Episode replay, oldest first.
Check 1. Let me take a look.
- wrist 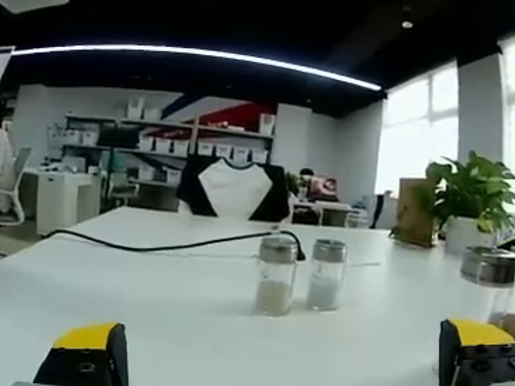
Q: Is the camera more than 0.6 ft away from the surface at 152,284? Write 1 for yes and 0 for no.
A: 1
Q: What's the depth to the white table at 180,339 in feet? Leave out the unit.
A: 0.8
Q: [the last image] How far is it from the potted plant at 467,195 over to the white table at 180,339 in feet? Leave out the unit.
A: 3.0
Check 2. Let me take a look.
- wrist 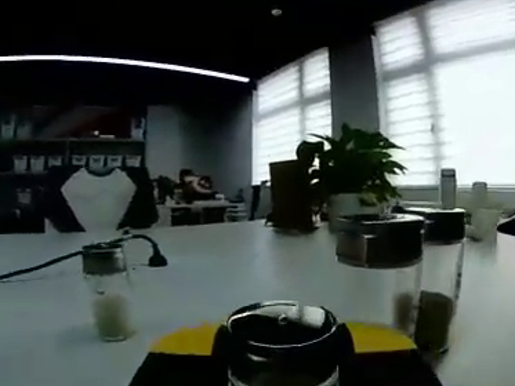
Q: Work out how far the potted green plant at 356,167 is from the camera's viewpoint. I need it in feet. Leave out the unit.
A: 2.9
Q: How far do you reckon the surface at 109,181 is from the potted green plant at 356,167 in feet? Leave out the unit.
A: 3.1
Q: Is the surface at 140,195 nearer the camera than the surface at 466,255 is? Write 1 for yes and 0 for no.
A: 0
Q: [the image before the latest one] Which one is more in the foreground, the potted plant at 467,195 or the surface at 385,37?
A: potted plant at 467,195
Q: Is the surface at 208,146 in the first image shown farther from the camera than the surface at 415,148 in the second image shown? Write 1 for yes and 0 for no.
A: 1
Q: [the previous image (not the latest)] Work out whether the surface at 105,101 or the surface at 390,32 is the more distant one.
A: surface at 105,101
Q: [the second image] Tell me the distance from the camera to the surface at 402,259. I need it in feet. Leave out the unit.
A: 0.5
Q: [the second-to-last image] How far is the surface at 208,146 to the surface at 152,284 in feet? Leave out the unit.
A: 15.8
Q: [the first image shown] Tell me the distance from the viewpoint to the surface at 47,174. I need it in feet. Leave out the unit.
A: 8.4
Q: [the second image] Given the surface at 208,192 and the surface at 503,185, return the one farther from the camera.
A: surface at 208,192
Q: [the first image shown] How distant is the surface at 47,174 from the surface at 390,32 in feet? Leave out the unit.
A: 13.4
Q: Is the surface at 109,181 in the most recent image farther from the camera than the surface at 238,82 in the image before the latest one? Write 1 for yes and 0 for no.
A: 0
